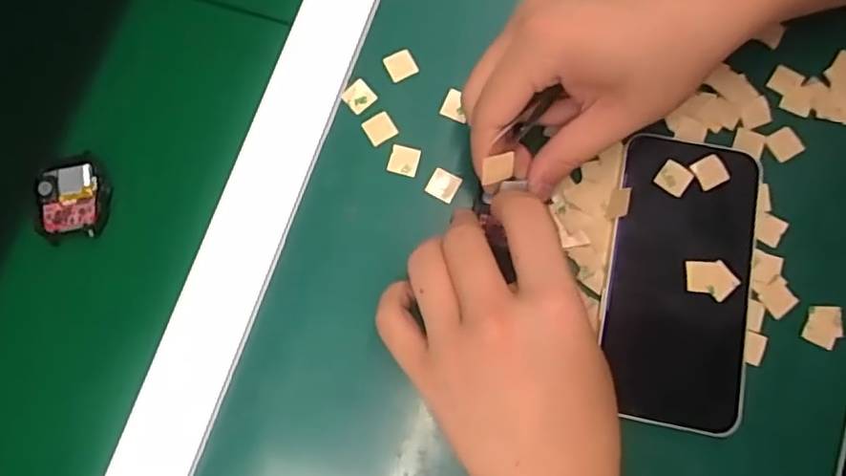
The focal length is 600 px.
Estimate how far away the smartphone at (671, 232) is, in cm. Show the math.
Edge pixels: (689, 141), (666, 425)
Real size across the view ≈ 14.4 cm
Size in the image = √((689 - 666)² + (425 - 141)²) = 285 px
Depth = focal length × real size / size in the image = 600 × 14.4 / 285 = 30.3 cm
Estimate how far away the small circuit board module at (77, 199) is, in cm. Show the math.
Edge pixels: (86, 153), (87, 236)
Real size across the view ≈ 4.5 cm
Size in the image = √((87 - 86)² + (236 - 153)²) = 83 px
Depth = focal length × real size / size in the image = 600 × 4.5 / 83 = 32.5 cm
